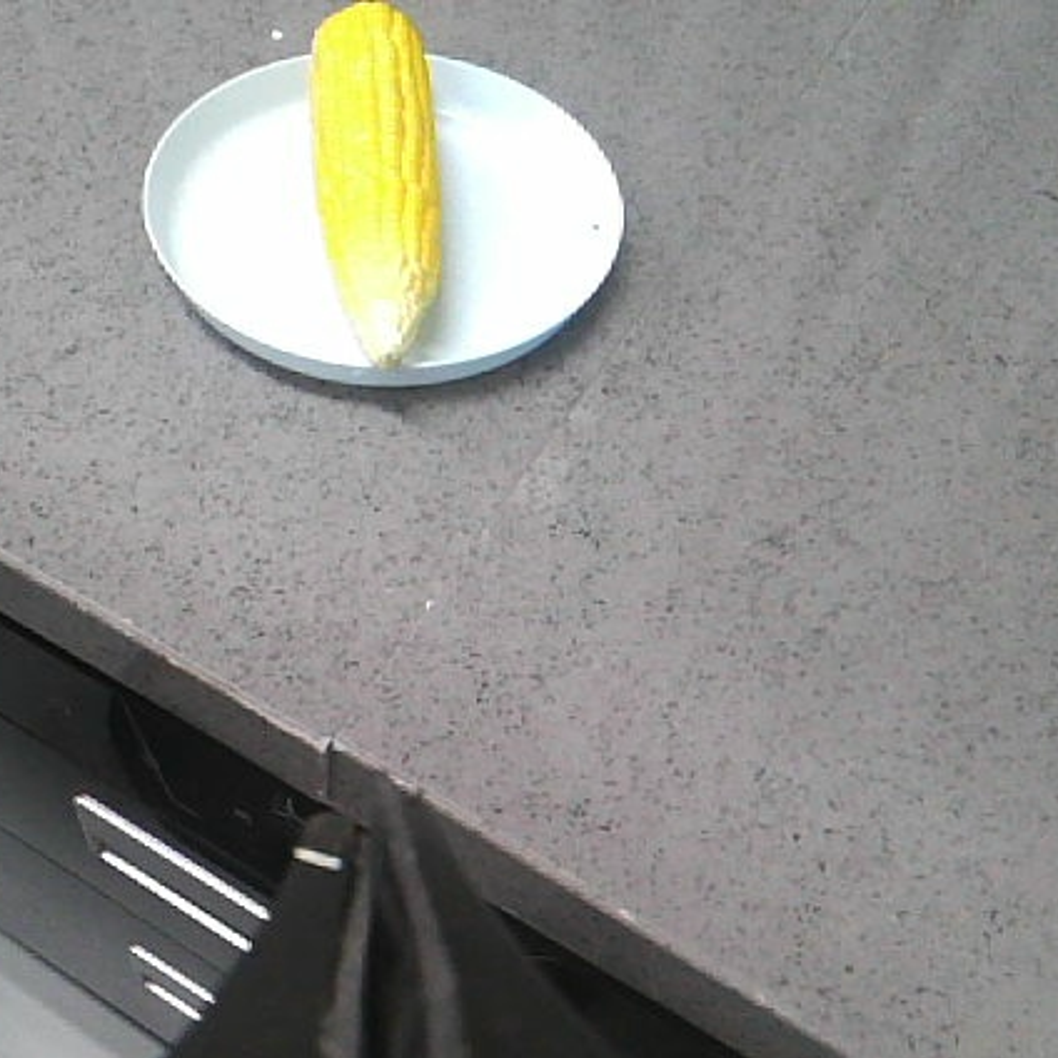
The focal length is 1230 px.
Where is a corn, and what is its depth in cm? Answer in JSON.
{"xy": [375, 150], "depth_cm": 44.6}
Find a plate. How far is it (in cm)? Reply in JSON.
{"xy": [530, 193], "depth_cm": 50.8}
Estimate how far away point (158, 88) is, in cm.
54.4
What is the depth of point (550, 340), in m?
0.466
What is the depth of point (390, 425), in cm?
43.9
